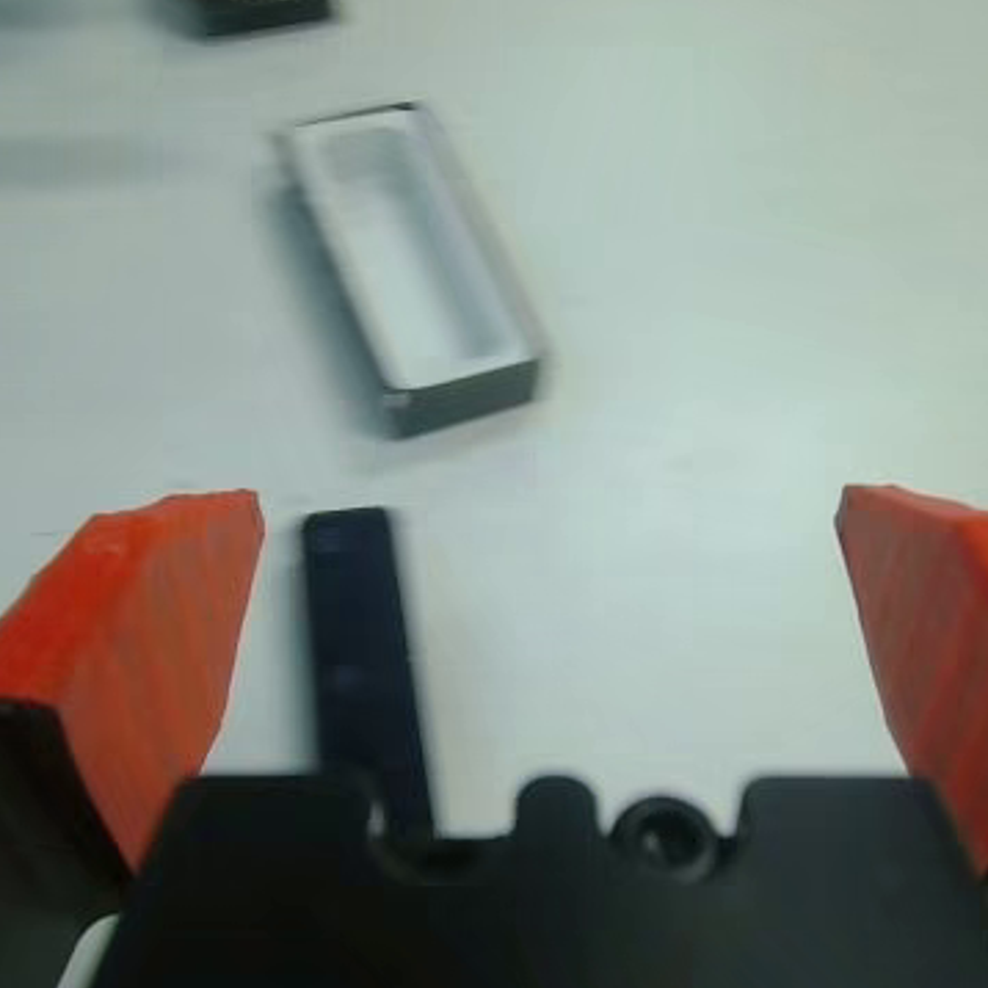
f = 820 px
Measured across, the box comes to 2.0in.
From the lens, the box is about 10.2in away.
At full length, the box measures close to 4.2in.
